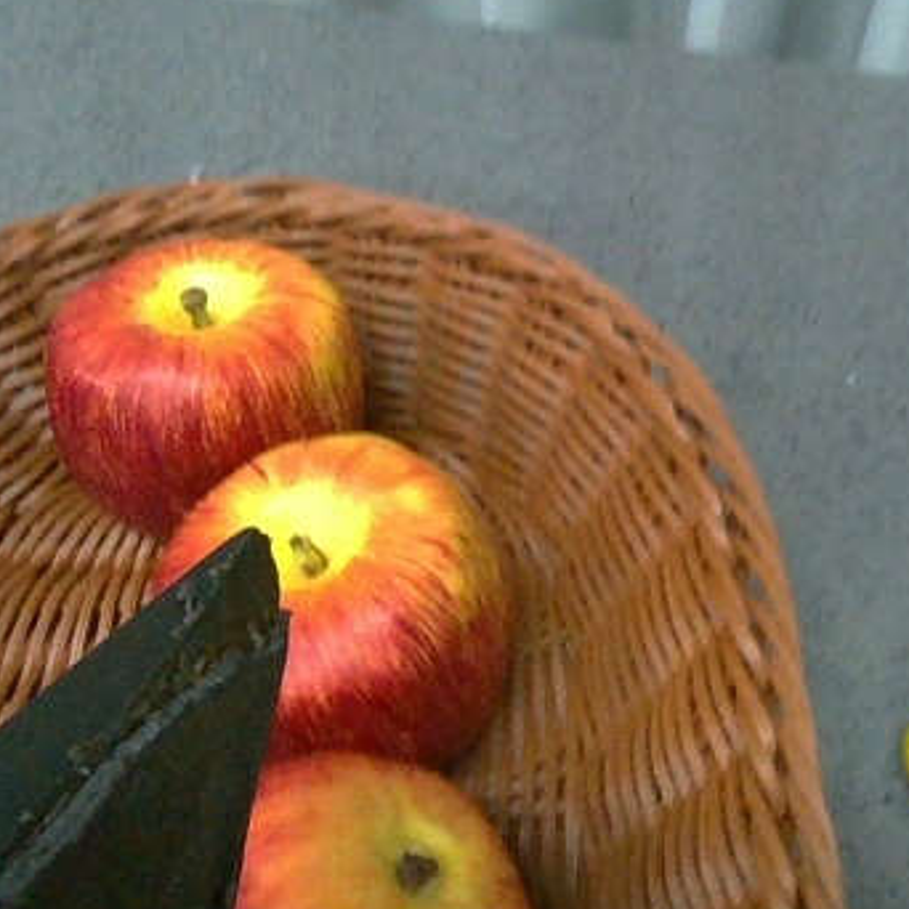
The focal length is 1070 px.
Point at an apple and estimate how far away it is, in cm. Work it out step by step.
Position in the image: (203, 354)
Edge pixels: (59, 445), (334, 288)
Span in the image = √((334 - 59)² + (445 - 288)²) = 317 px
Real span ≈ 6.9 cm
Depth = focal length · real span / span in the image = 1070 · 6.9 / 317 = 23.3 cm
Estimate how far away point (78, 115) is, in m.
0.432
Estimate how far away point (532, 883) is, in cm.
21.9
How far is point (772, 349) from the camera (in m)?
0.358
